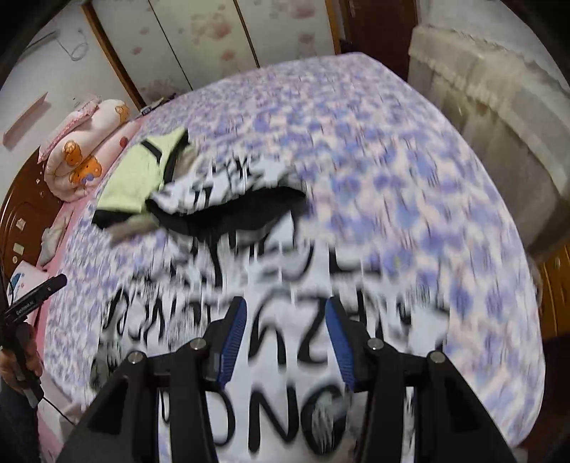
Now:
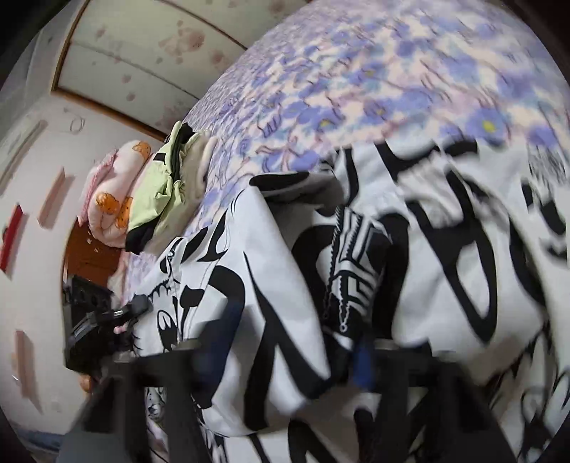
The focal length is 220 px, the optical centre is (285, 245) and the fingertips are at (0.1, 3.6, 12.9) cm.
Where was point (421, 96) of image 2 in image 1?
[370, 225]
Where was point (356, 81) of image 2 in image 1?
[335, 188]
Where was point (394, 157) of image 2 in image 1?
[335, 264]
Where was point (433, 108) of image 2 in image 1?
[372, 237]
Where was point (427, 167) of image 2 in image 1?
[350, 277]
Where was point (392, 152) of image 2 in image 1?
[335, 259]
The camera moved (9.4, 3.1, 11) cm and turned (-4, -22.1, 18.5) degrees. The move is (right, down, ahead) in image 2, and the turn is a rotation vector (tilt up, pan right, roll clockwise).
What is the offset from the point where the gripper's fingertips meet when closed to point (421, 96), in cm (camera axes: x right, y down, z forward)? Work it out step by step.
In image 1: (370, 225)
Lens distortion: too large to triangulate
Depth by eye: about 13.9 cm
Right of the camera: about 12.7 cm
Down from the camera: about -13.9 cm
From the fingertips = (right, down, depth) - fingertips = (12.7, -13.9, 13.9) - (0.1, 3.6, 12.9) = (12.6, -17.5, 1.0) cm
Is that point where the fingertips would close? no
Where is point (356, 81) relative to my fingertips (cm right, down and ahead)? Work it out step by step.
In image 1: (335, 188)
Lens distortion: too large to triangulate
Depth by eye: about 20.1 cm
Right of the camera: about 8.6 cm
Down from the camera: about -19.9 cm
From the fingertips = (right, down, depth) - fingertips = (8.6, -19.9, 20.1) - (0.1, 3.6, 12.9) = (8.5, -23.5, 7.2) cm
Is that point where the fingertips would close? no
